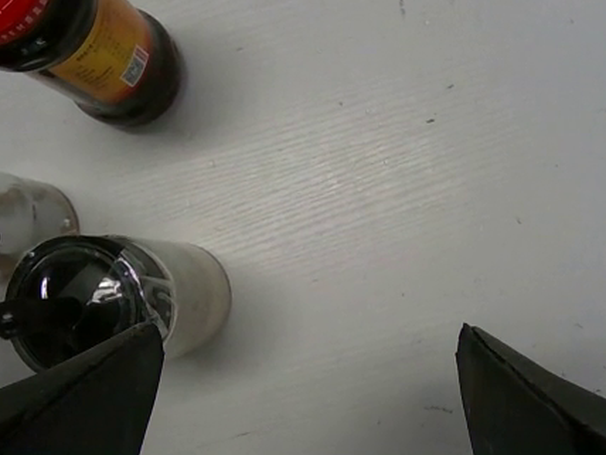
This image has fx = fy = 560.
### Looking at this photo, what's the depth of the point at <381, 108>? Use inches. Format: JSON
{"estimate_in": 12.6}

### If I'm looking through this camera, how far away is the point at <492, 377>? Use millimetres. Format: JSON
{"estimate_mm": 114}

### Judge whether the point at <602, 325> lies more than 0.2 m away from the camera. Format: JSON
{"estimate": true}

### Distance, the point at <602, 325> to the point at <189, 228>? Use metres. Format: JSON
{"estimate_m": 0.239}

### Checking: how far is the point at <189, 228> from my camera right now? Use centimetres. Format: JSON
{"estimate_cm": 33.3}

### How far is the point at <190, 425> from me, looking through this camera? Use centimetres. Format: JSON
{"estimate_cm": 32.3}

